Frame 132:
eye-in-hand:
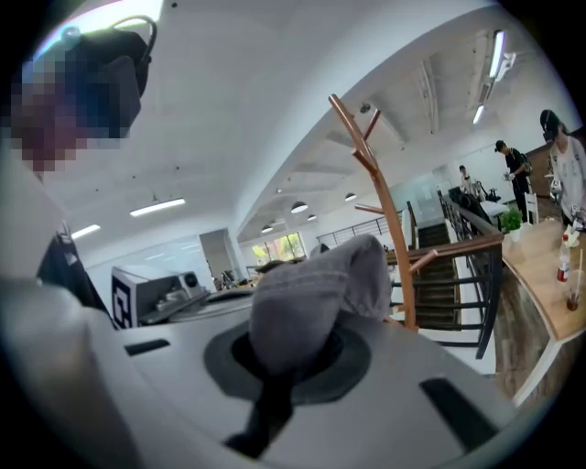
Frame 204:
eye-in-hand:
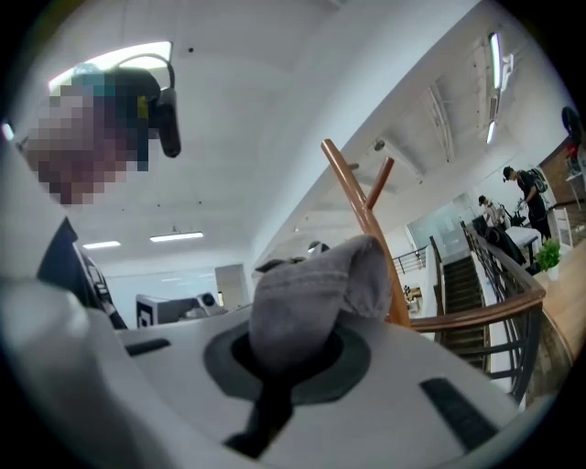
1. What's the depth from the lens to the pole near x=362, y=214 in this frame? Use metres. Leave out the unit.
0.24
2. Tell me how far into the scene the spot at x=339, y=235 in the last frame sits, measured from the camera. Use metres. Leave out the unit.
6.14
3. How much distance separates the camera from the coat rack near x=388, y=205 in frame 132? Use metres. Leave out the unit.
0.31
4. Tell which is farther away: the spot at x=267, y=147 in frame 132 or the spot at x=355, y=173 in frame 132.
spot at x=355, y=173 in frame 132
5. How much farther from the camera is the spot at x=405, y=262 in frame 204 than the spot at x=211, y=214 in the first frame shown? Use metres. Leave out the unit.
1.06
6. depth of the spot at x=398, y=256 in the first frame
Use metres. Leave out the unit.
0.31
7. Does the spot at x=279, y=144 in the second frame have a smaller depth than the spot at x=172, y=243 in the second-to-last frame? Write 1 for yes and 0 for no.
1
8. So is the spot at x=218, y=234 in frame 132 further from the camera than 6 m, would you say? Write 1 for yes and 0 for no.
0
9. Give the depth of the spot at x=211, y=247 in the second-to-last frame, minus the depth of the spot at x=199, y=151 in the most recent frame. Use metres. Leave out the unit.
2.22
